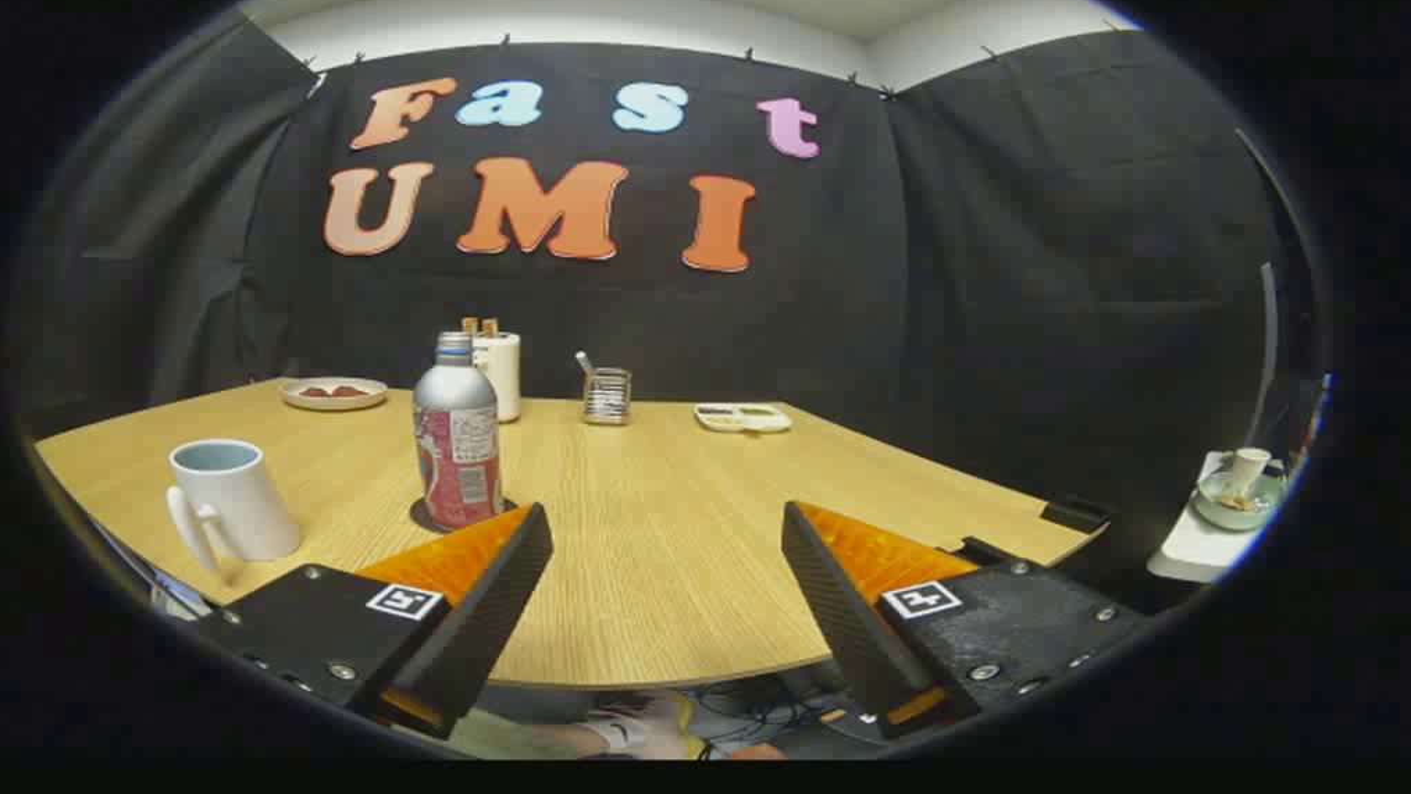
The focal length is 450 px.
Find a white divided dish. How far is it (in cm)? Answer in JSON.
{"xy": [743, 417], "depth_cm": 79.6}
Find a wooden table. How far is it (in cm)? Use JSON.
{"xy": [644, 530], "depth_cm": 36.0}
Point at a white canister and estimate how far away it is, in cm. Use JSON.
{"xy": [499, 370], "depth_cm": 73.6}
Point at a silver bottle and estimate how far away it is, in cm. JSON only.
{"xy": [456, 433], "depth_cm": 30.5}
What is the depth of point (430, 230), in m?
0.900
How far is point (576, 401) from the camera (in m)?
0.953
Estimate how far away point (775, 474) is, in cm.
52.3
